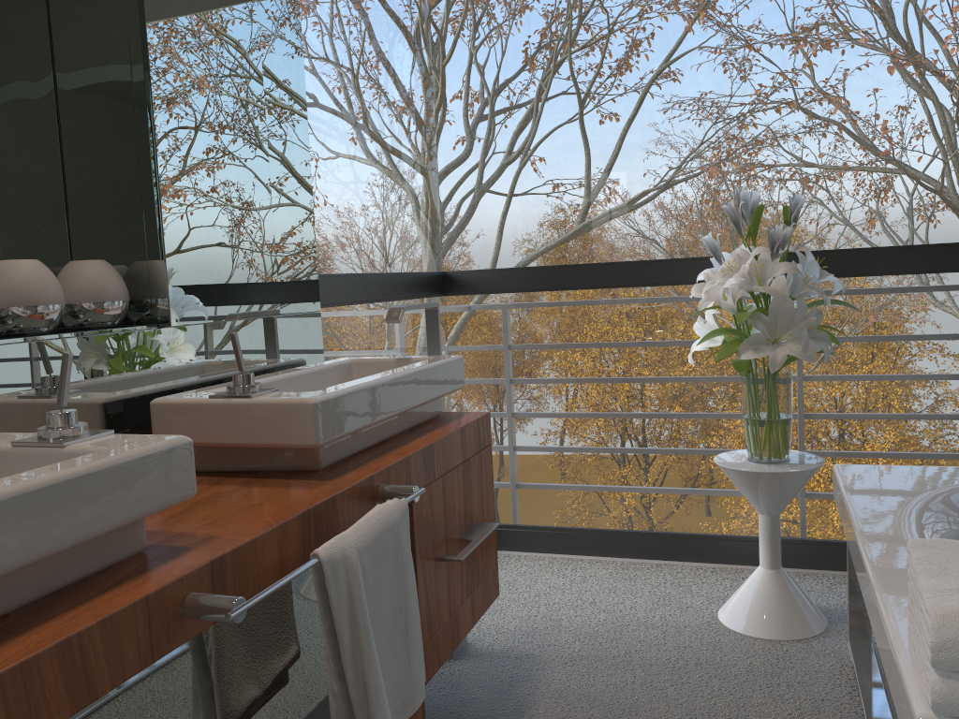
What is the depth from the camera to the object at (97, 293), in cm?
159.9
